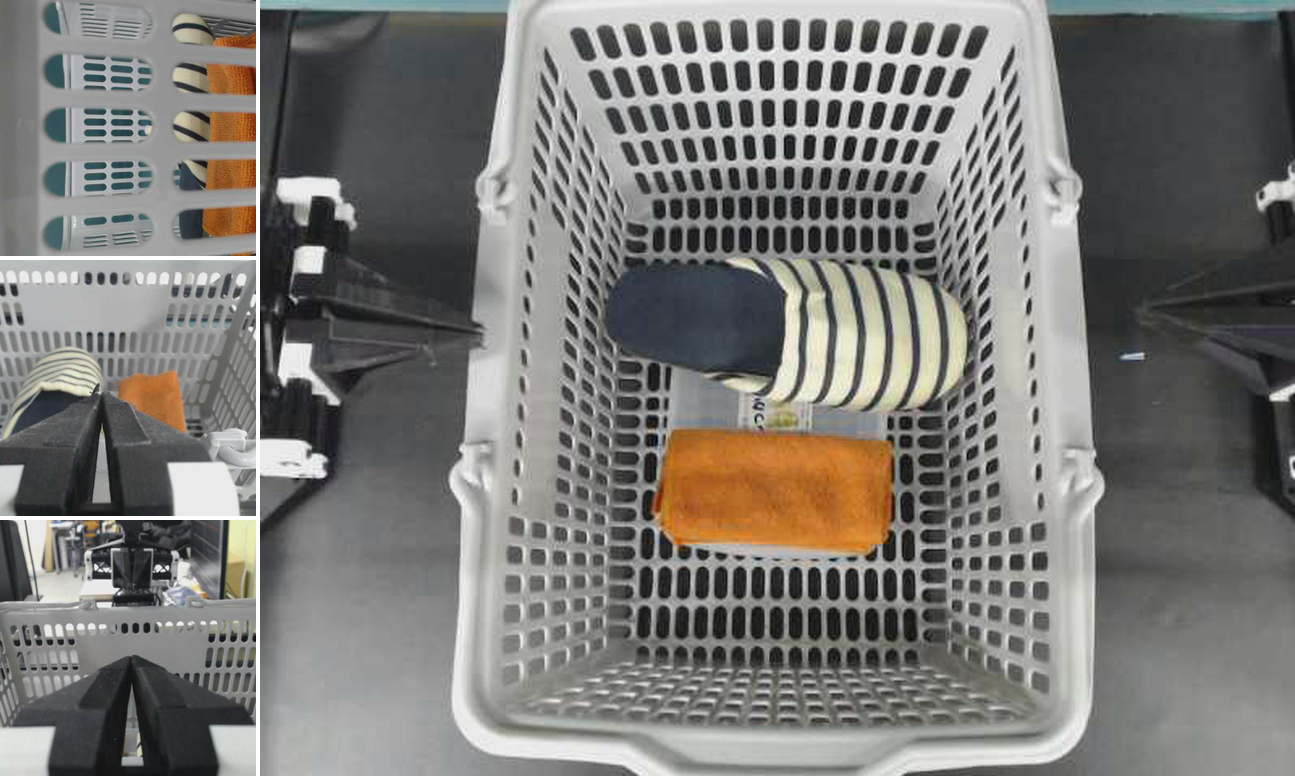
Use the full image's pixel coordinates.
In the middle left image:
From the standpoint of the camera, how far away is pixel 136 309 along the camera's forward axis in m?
0.383

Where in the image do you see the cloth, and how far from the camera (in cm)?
(153, 396), 41.1 cm

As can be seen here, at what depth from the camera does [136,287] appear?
1.197ft

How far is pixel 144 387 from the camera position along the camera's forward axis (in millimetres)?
420

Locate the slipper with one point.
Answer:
[58, 380]

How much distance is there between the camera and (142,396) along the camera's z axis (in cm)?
41.2

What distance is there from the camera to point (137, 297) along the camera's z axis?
1.222 ft

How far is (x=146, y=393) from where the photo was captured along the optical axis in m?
0.415

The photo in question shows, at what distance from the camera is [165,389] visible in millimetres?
415

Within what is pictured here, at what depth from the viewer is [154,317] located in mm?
391
